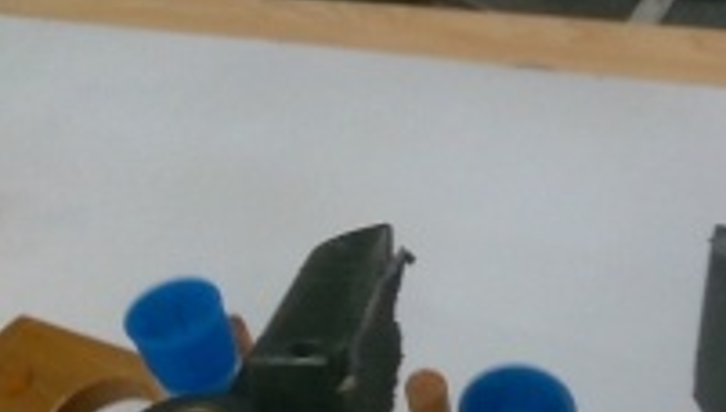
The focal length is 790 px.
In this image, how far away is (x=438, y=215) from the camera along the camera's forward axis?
340 mm

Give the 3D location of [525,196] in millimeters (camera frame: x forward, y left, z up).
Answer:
(338, -71, 4)

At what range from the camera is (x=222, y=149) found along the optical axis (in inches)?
16.34

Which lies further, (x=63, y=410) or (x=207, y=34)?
(x=207, y=34)

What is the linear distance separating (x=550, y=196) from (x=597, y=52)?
165 millimetres

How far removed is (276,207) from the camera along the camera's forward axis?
0.368 m

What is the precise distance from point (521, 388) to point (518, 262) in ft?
0.727

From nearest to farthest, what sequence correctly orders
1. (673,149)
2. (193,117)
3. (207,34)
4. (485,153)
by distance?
(673,149), (485,153), (193,117), (207,34)

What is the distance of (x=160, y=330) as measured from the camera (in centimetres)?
13.6

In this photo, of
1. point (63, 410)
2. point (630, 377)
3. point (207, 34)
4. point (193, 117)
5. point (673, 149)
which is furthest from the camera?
point (207, 34)

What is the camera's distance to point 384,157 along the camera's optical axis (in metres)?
0.382

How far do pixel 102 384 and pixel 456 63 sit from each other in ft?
0.992

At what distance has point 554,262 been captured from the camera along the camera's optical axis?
0.303 metres

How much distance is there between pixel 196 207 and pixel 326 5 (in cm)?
25.3

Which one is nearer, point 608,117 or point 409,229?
point 409,229

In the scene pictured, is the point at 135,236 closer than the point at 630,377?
No

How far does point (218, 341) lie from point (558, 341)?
0.547ft

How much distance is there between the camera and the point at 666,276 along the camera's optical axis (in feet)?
0.933

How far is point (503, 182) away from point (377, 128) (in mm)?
83

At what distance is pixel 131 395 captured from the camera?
185 mm

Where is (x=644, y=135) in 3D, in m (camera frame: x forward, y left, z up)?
(0.354, -0.132, 0.033)

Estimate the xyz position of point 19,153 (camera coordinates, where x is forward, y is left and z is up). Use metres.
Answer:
(0.452, 0.181, 0.027)

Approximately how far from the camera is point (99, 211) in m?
0.394
